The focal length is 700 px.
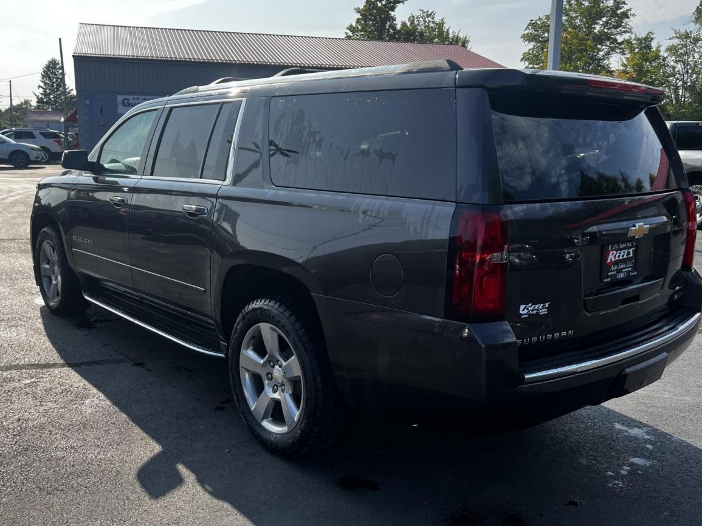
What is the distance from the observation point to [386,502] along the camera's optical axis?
3130mm

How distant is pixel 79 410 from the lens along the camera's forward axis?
13.2 ft

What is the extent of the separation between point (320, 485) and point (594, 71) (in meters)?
59.4

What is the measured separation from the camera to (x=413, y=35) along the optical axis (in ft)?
205

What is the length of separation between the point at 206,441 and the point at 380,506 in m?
1.08

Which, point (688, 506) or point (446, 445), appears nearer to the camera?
point (688, 506)

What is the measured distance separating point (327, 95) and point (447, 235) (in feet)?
3.68

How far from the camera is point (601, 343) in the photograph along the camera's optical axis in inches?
122

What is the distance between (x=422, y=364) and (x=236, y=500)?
1.08 meters

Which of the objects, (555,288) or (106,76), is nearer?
(555,288)

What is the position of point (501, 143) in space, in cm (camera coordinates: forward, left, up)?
(277, -59, 47)

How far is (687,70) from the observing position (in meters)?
53.5

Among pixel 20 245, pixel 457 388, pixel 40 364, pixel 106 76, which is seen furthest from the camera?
pixel 106 76

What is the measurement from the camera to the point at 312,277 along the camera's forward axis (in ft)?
10.4

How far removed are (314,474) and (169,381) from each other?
1597 mm

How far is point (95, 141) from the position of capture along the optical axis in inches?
1203

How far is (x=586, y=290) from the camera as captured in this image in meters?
2.94

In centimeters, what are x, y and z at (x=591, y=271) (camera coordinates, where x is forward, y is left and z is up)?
(295, -100, -3)

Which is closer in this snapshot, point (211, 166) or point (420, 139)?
point (420, 139)

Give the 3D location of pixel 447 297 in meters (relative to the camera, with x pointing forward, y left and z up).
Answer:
(2.66, -0.37, -0.13)

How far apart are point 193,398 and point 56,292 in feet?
7.65

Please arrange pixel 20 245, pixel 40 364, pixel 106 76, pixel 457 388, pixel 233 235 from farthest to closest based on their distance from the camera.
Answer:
pixel 106 76 > pixel 20 245 > pixel 40 364 > pixel 233 235 > pixel 457 388

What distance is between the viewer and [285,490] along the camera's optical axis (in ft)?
10.5
